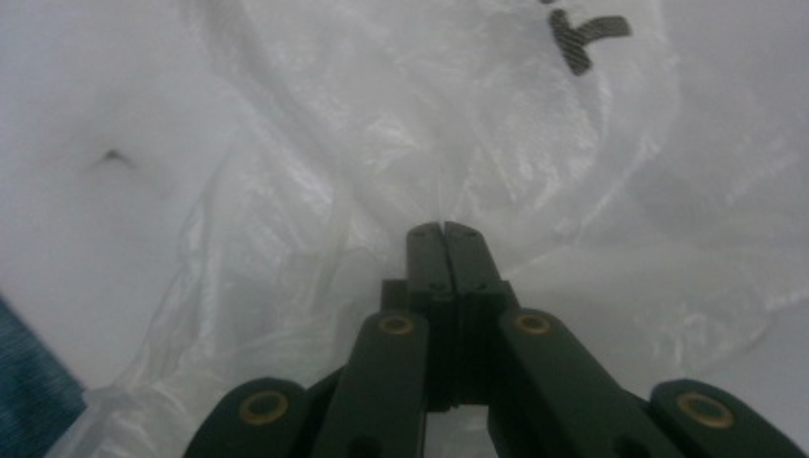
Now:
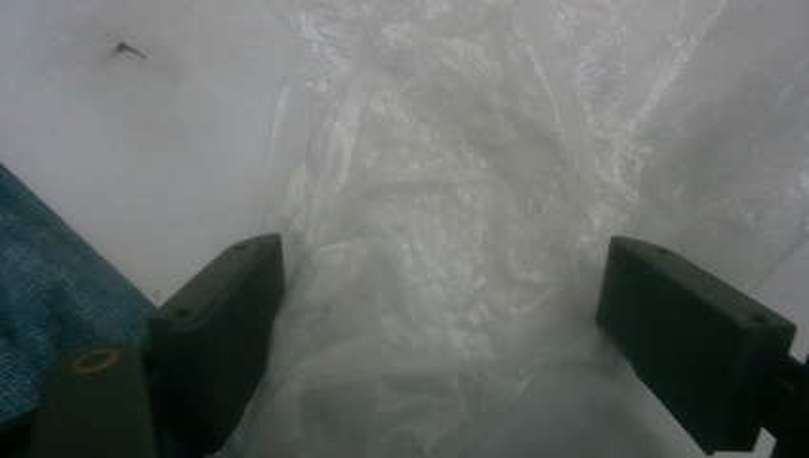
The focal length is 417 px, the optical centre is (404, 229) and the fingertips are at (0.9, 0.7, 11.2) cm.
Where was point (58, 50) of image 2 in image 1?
[46, 152]
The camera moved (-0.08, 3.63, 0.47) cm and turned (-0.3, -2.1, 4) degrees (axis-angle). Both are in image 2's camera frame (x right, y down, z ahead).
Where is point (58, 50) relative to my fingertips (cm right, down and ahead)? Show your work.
Match in image 1: (46, 152)
Lens distortion: small
Without the rotation = (46, 152) rotated by (0.3, 2.1, -4) degrees = (67, 176)
Parallax in y = 176 - 50 = 126 px
Pixels from centre = 176 - 229 = -53 px
Depth = (focal length * move down - pixels from centre * move ahead) / parallax = (417 * 3.63 - (-53) * 0.47) / 126 = (1513.71 - (-24.91)) / 126 = 1538.62 / 126 = 12.2 cm
Right of the camera ≈ -10.3 cm
Down from the camera ≈ -5.2 cm
From the fingertips = (right, down, depth) - fingertips = (-10.3, -5.2, 12.2) - (0.9, 0.7, 11.2) = (-11.2, -5.9, 1.0) cm
Between the fingers? no
